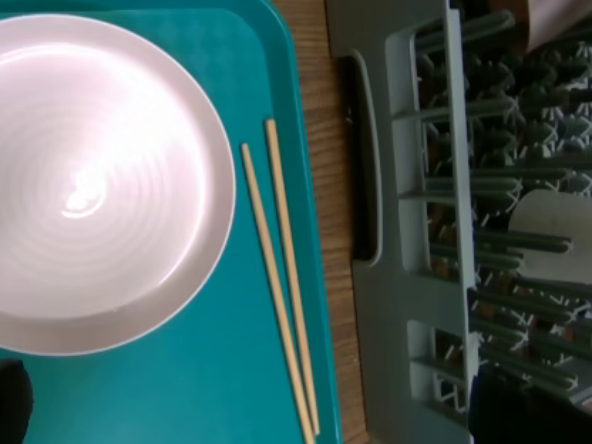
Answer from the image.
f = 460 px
Question: Is the dish rack at column 485, row 127 found on the right side of the jaws from the camera's view? (Y/N)
Answer: Y

Question: Is the teal tray at column 172, row 404 found on the right side of the jaws from the camera's view? (Y/N)
Answer: N

Question: Is the white plate at column 53, row 167 found on the right side of the jaws from the camera's view? (Y/N)
Answer: N

Question: From the tips of the fingers, how far forward along the approach axis is the teal tray at column 172, row 404?
Answer: Looks like 15.0 centimetres.

